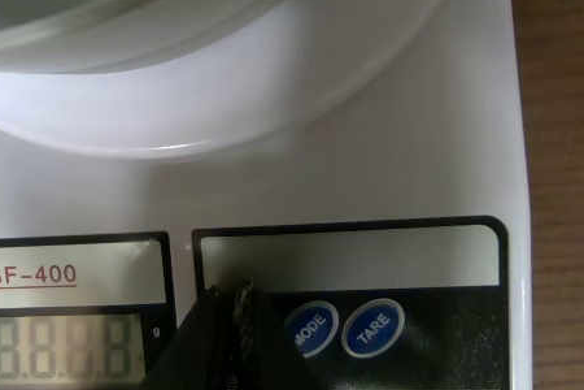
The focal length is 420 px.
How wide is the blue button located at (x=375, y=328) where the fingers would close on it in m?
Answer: 0.016
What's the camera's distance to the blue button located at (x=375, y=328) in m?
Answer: 0.094
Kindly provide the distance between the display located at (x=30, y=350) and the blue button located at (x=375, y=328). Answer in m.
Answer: 0.082
